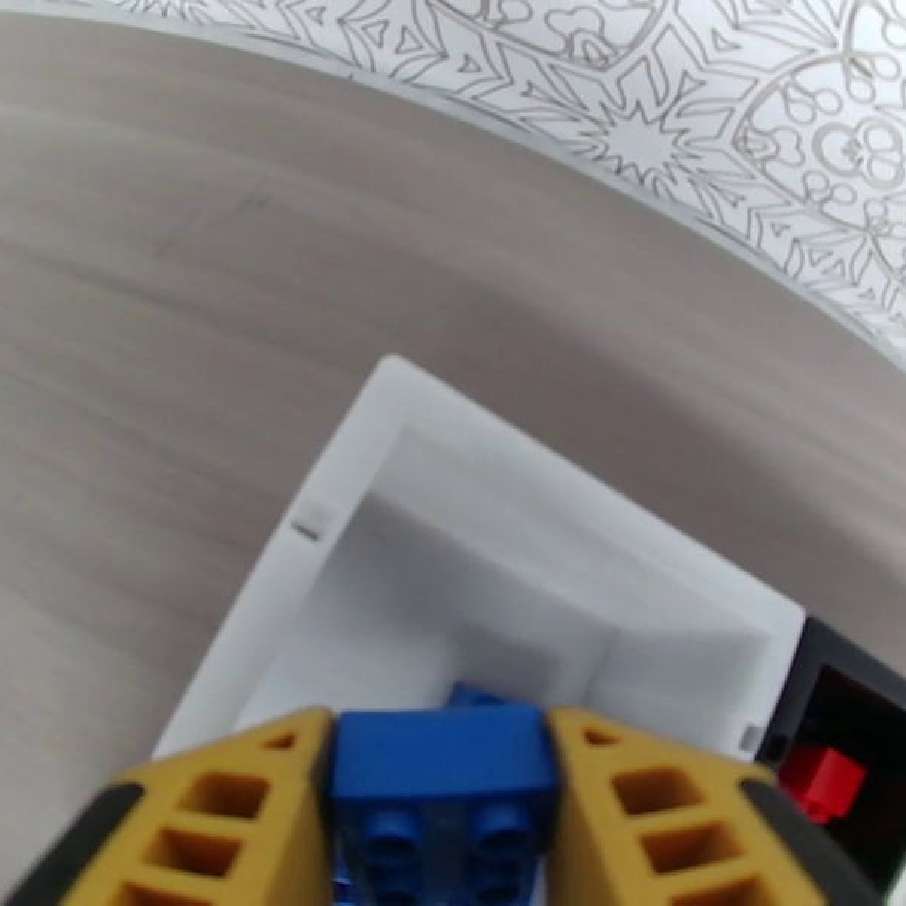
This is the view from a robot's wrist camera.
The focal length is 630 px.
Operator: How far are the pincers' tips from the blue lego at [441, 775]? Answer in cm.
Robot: Measured from the fingertips, the blue lego at [441, 775] is 1.9 centimeters away.
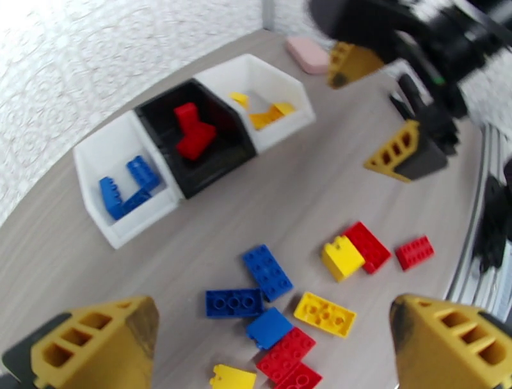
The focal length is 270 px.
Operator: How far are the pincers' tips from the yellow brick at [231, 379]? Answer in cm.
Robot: Measured from the fingertips, the yellow brick at [231, 379] is 19.2 centimeters away.
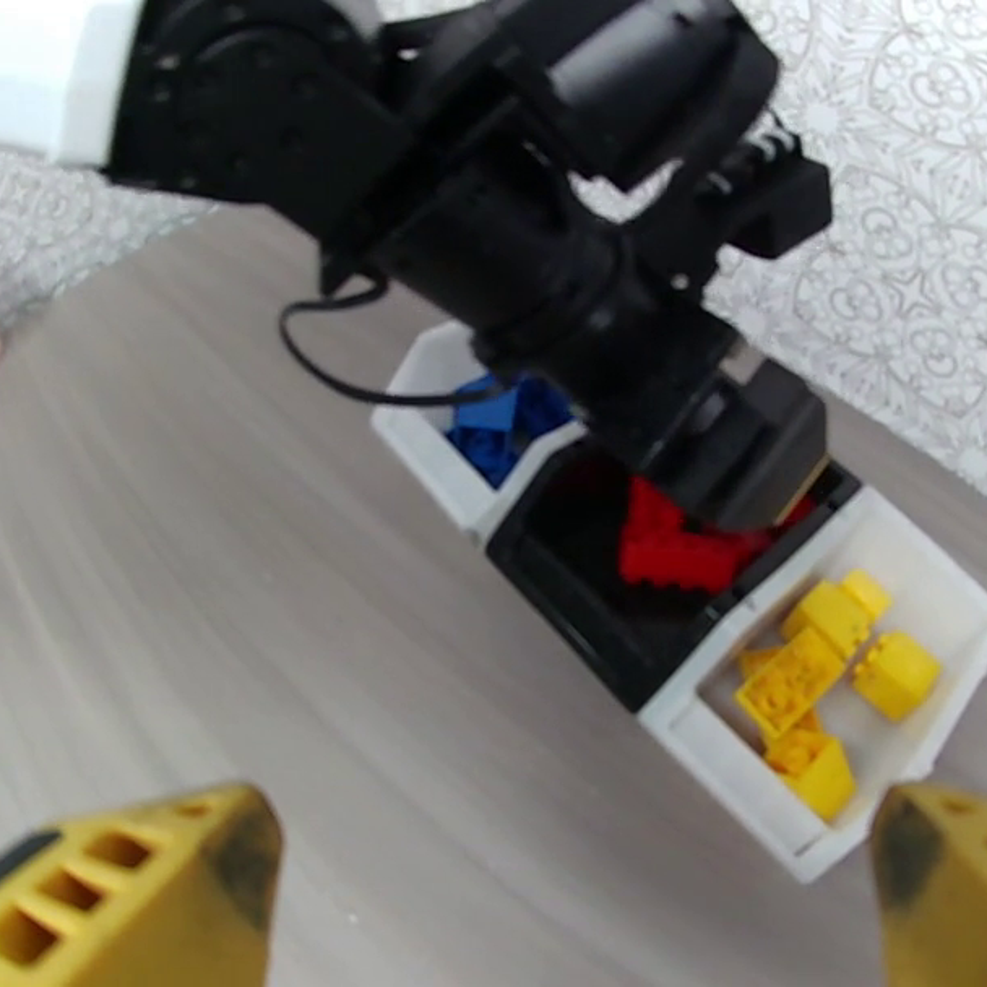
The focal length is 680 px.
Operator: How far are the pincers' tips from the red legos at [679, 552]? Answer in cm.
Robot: Measured from the fingertips, the red legos at [679, 552] is 28.6 centimeters away.
